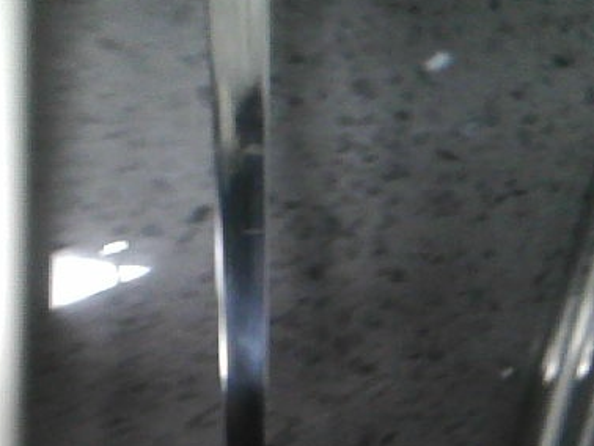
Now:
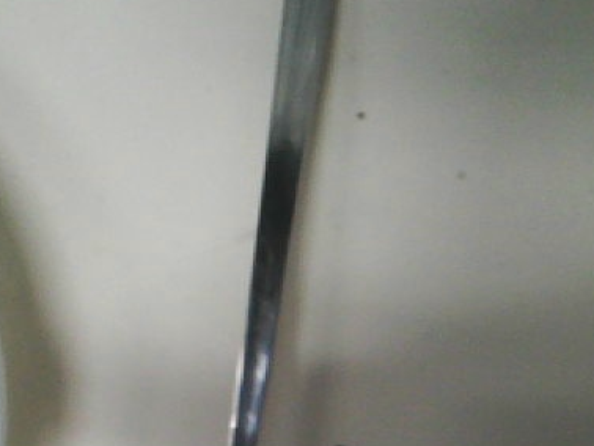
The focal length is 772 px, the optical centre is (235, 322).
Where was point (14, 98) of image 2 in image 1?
out of view
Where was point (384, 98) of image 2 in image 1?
out of view
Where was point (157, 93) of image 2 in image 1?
out of view
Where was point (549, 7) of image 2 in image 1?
out of view
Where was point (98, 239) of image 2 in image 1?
out of view
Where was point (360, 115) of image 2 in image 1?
out of view
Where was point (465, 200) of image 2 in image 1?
out of view
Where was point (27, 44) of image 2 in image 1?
out of view
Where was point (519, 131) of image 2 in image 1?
out of view
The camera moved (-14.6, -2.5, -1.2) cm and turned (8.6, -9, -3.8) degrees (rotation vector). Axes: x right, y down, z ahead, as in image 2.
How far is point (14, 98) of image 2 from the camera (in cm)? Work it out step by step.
In image 1: out of view, so can't triangulate
Depth ≈ 16.7 cm
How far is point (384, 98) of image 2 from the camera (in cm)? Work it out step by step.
In image 1: out of view, so can't triangulate
Depth ≈ 15.5 cm
